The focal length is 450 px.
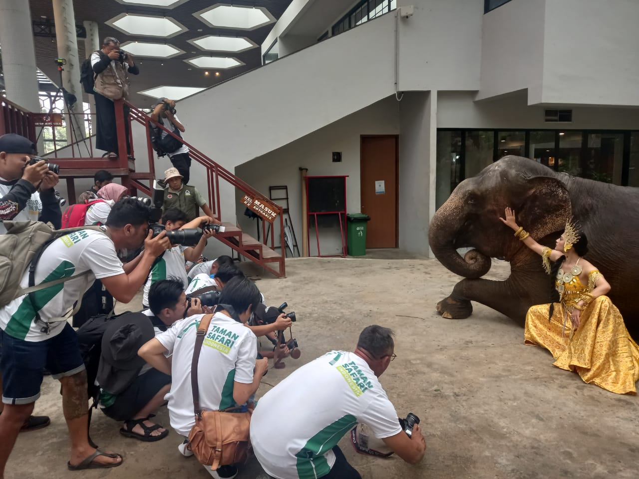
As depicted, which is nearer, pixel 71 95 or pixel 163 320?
pixel 163 320

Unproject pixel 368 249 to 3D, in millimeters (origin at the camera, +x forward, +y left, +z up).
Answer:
(11219, -1212, -255)

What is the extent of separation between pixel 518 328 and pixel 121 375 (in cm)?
390

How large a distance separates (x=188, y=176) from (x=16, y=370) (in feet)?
17.1

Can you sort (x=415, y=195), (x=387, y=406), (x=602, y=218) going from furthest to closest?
(x=415, y=195) → (x=602, y=218) → (x=387, y=406)

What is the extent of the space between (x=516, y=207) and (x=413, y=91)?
565cm

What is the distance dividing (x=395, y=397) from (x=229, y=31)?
15964 millimetres

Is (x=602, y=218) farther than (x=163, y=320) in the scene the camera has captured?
Yes

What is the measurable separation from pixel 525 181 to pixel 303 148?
265 inches

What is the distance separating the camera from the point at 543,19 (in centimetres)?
781

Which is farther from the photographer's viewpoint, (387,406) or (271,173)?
(271,173)

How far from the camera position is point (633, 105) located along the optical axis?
8453 millimetres

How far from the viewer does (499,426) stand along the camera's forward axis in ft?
9.70

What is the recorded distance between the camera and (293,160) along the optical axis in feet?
34.8

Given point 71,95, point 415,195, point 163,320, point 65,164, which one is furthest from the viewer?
point 415,195

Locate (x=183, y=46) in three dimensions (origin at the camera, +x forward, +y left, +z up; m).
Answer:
(17.39, 5.25, 7.47)

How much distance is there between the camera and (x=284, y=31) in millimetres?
13891

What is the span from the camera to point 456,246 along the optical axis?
16.5ft

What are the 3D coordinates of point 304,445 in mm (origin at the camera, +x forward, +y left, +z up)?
(2008, 66, -920)

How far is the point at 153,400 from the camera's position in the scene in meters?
2.98

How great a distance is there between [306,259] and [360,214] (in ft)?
7.38

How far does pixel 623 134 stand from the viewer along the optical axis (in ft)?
35.8

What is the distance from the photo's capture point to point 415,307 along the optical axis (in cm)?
563
